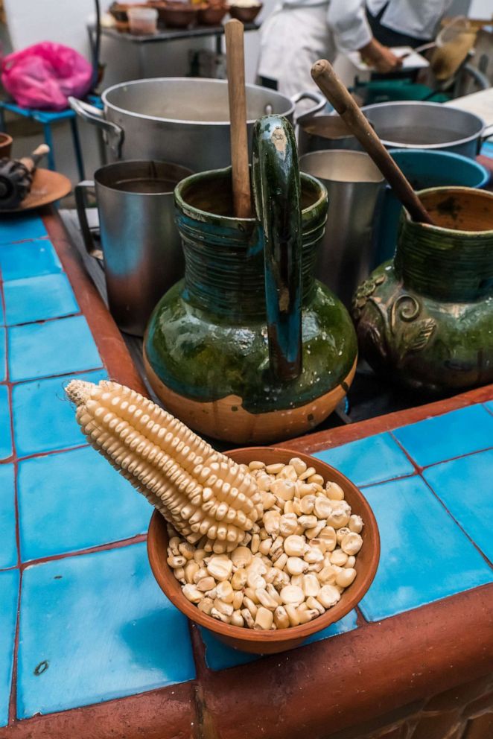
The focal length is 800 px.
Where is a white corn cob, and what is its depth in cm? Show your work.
Position in the image: (168, 463)
Opposite edges: (71, 381), (247, 530)
Apparent size = sqrt((247 - 71)^2 + (530 - 381)^2) = 231 px
True size: about 14.9 cm
Depth = focal length * true size / apparent size = 800 * 14.9 / 231 = 51.6 cm
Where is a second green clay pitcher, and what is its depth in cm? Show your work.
Position in the image: (251, 305)
Opposite edges: (244, 442), (262, 118)
Apparent size = sqrt((262 - 244)^2 + (442 - 118)^2) = 324 px
True size: about 26.8 cm
Depth = focal length * true size / apparent size = 800 * 26.8 / 324 = 66.2 cm
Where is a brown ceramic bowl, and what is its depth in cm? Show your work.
Position in the image: (281, 634)
Opposite edges: (172, 603), (375, 527)
Apparent size = sqrt((375 - 172)^2 + (603 - 527)^2) = 217 px
True size: about 13.8 cm
Depth = focal length * true size / apparent size = 800 * 13.8 / 217 = 50.9 cm
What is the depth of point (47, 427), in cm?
71.2
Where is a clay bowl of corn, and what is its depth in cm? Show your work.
Position in the image: (237, 524)
Opposite edges: (65, 389), (349, 609)
Apparent size = sqrt((349 - 65)^2 + (609 - 389)^2) = 359 px
True size: about 23.5 cm
Depth = focal length * true size / apparent size = 800 * 23.5 / 359 = 52.4 cm
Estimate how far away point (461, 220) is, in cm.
79.9
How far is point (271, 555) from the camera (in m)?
0.546
